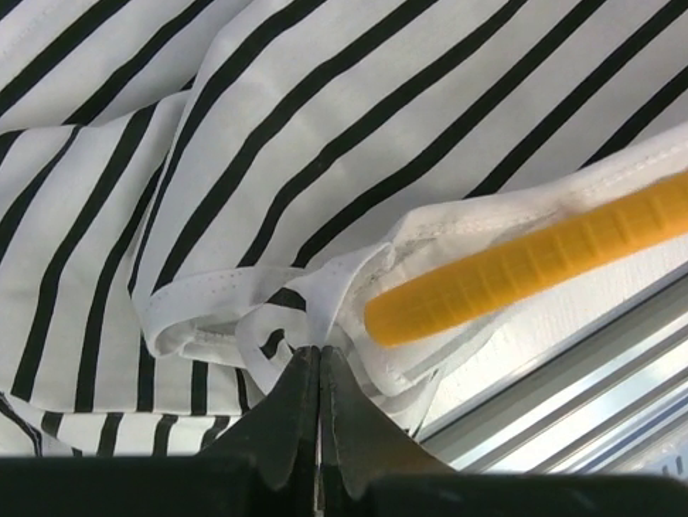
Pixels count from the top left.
> Along the viewing direction, how far away is the spot at (x=179, y=61)?
A: 0.096 meters B: 0.186 meters C: 0.360 meters D: 0.050 meters
B
> What's the depth of the spot at (x=37, y=16) in this frame?
A: 0.167 meters B: 0.366 meters
A
> Give me the range from the camera to the spot at (x=499, y=351).
A: 0.281 meters B: 0.537 meters
A
> Seen from the camera, which is farther off, the spot at (x=552, y=325) or the spot at (x=191, y=46)?
A: the spot at (x=552, y=325) B: the spot at (x=191, y=46)
A
> Need depth of the spot at (x=330, y=199) from the camera.
A: 0.056 meters B: 0.030 meters C: 0.193 meters D: 0.104 meters
C
